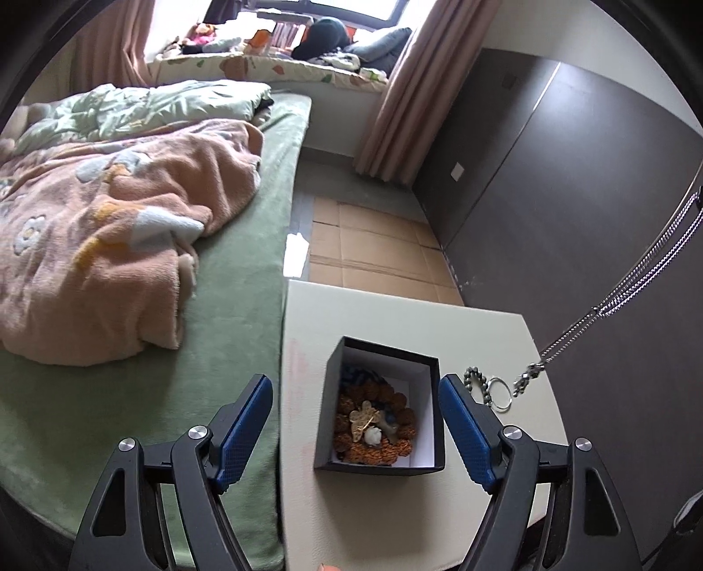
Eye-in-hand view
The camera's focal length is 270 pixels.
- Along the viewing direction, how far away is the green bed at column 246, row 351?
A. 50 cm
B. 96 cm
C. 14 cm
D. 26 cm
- D
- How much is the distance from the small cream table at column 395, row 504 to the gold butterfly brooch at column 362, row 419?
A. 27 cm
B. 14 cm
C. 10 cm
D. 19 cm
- C
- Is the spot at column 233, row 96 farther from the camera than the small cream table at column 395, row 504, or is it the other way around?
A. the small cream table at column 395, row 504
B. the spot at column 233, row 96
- B
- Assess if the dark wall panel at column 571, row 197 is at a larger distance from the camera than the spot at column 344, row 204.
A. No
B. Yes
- A
